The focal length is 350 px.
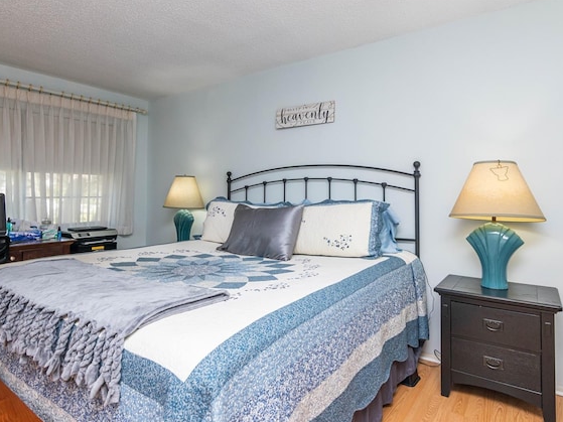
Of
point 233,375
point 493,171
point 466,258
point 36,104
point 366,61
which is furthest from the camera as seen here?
point 36,104

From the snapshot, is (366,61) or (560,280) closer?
(560,280)

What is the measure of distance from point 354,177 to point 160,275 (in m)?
1.63

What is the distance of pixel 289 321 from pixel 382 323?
71 centimetres

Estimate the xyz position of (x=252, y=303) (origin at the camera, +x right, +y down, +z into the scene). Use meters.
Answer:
(-0.10, 0.31, 1.19)

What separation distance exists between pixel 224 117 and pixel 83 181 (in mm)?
1621

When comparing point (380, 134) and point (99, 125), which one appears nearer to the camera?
point (380, 134)

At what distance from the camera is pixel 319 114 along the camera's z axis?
9.30ft

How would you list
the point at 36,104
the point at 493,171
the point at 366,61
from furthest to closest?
the point at 36,104 > the point at 366,61 > the point at 493,171

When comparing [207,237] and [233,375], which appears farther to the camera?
[207,237]

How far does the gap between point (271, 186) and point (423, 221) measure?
1346 millimetres

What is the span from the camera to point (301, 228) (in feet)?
7.74

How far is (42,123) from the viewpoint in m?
3.38

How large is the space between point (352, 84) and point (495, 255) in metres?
1.60

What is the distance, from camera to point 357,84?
2677 millimetres

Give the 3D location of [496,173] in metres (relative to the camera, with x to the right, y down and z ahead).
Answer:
(1.13, -0.20, 1.81)

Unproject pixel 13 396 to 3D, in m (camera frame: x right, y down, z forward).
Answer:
(-1.20, 0.83, 1.62)

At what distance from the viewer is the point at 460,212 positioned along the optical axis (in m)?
1.87

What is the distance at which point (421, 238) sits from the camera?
2.40 m

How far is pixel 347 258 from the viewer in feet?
6.99

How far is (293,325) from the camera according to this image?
3.49ft

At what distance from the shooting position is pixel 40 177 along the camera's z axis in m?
3.39

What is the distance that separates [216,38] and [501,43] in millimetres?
1920
